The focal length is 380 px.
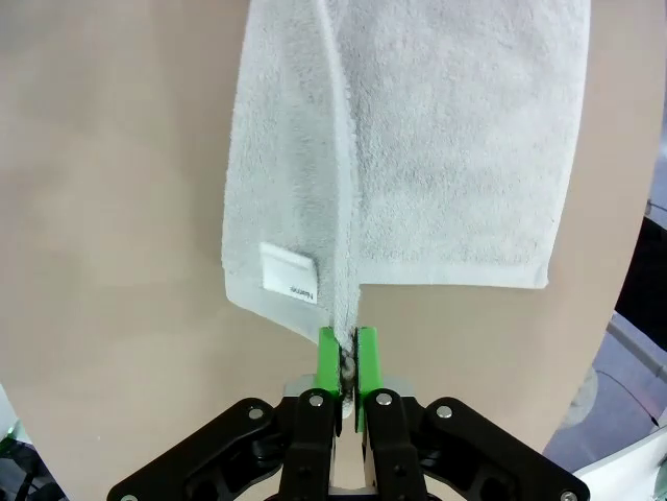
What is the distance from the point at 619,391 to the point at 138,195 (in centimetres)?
263.7

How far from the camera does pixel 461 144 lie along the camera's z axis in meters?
0.219

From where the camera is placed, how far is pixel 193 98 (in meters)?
0.189

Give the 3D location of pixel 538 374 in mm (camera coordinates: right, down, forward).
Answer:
(194, 109, 314)

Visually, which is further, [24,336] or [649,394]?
[649,394]

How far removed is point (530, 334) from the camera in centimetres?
29.1

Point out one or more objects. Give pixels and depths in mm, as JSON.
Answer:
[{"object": "label", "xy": [287, 276], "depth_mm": 198}]

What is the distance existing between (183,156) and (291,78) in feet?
0.249

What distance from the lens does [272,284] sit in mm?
205

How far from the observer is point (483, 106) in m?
0.211

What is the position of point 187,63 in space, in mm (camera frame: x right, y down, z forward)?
(-83, -110, 180)

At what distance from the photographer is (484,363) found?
29.5cm

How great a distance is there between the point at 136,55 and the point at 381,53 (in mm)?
142

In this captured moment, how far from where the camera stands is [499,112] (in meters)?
0.214

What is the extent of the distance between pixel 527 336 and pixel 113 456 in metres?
0.403

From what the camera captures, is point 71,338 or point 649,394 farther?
point 649,394

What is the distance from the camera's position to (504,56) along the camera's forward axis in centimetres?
19.9

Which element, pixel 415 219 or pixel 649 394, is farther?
pixel 649 394
